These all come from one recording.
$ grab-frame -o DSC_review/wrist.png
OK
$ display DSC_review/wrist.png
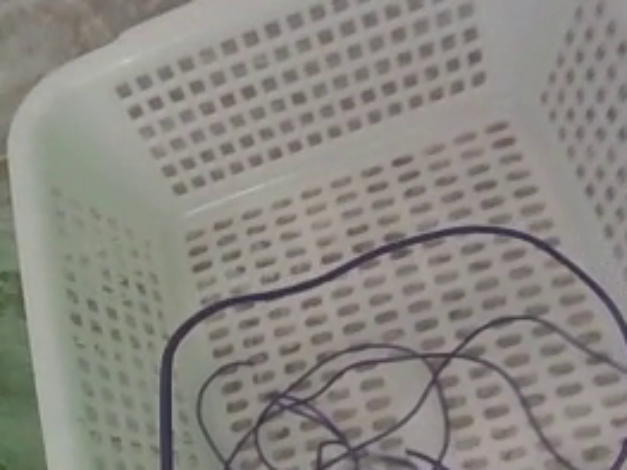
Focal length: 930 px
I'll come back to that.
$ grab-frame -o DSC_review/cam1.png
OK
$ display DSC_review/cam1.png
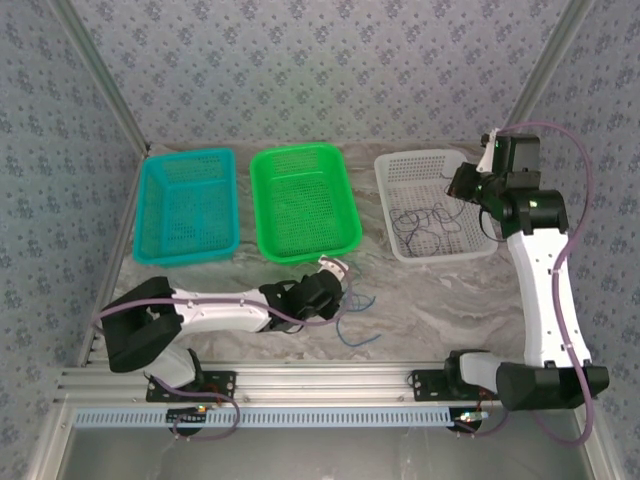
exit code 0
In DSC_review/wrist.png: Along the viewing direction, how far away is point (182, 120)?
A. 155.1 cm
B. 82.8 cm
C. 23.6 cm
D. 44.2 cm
D
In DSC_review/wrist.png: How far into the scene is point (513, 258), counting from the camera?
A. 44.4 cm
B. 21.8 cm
A
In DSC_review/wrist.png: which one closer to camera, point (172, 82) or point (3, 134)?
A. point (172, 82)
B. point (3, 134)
A
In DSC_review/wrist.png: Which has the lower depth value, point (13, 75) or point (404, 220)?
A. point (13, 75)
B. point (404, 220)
B
